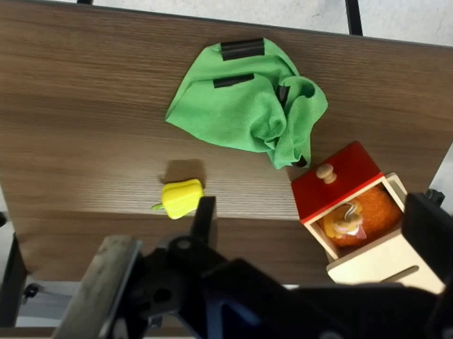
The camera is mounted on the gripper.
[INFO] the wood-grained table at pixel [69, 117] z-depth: 440 mm.
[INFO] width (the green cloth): 168 mm.
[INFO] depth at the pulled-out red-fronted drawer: 451 mm.
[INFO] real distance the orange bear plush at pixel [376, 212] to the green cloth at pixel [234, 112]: 230 mm.
